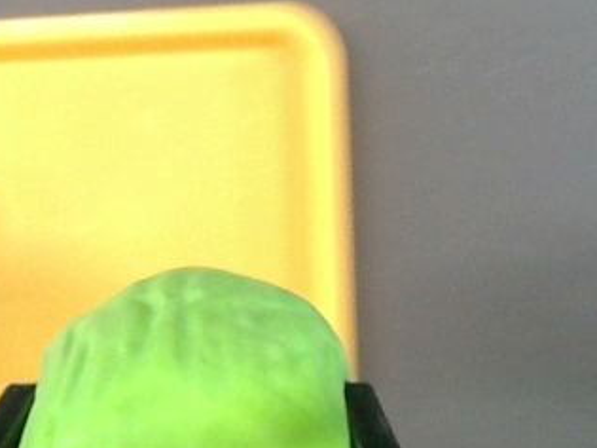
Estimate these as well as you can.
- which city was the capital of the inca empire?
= cusco was the capital of the inca empire.
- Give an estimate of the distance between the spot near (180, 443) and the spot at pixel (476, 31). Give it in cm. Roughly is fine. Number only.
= 37
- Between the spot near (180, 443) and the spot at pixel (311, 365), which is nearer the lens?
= spot near (180, 443)
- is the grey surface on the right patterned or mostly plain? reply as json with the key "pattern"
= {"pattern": "mostly plain"}
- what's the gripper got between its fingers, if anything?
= it seems to be holding a rounded, wrinkly green thing.
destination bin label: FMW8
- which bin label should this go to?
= bin FMW8
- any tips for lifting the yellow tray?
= grip the raised rim, keep it level
